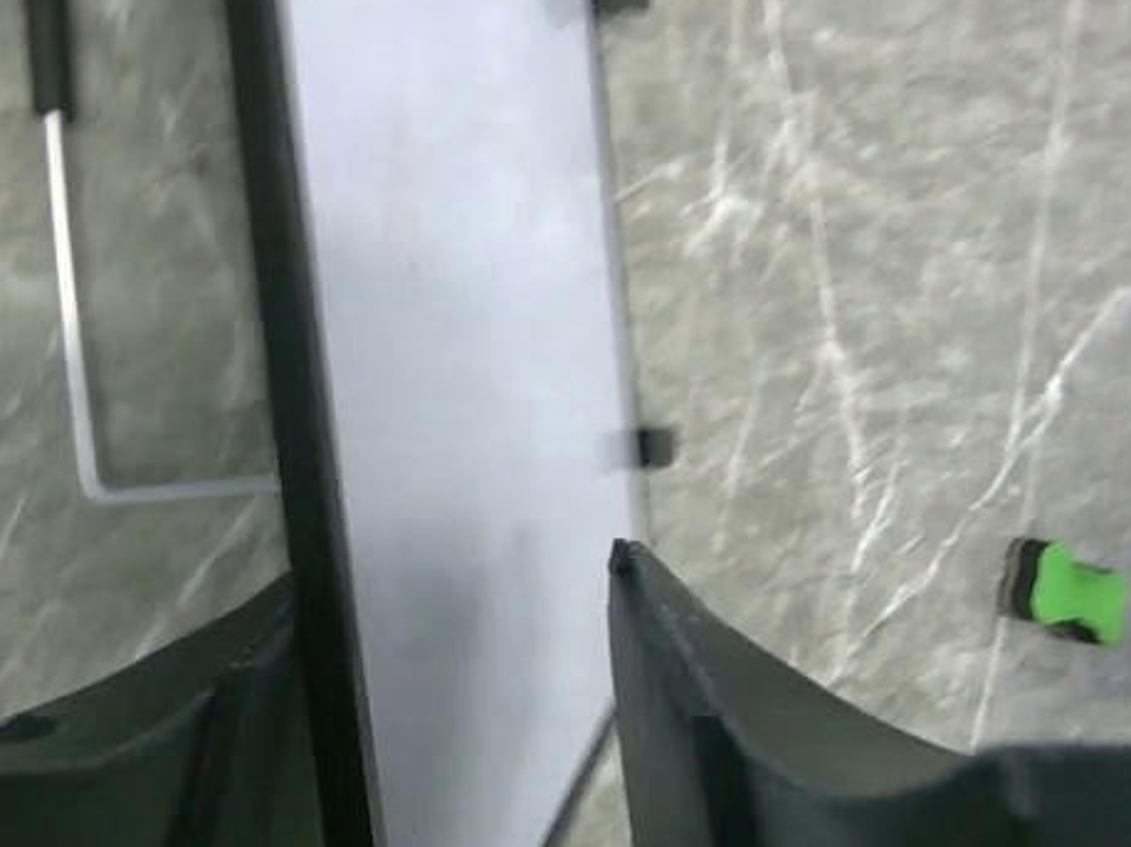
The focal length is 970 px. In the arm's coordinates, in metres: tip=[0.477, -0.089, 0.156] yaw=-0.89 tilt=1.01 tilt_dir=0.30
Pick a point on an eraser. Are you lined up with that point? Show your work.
Eraser: at (1068, 591)
Spot straight below the gripper: (253, 514)
Error right in the picture ~ 0.368 m
Error up in the picture ~ -0.040 m
Picture right, in the arm's axes = (cos(yaw), sin(yaw)) = (cos(-0.89), sin(-0.89)) = (0.629, -0.777)
Picture up, in the arm's axes = (-sin(yaw), cos(yaw)) = (0.777, 0.629)
Move = error right * picture right + error up * picture up = 0.368 * (0.629, -0.777) + (-0.040) * (0.777, 0.629) = (0.200, -0.311) m
Target = tip + move = (0.477, -0.089) + (0.200, -0.311) = (0.677, -0.400) m
Length of the move = sqrt(0.200**2 + (-0.311)**2) = 0.370 m
Lined up (within 0.02 m)? 0.370 >= 0.02, so no
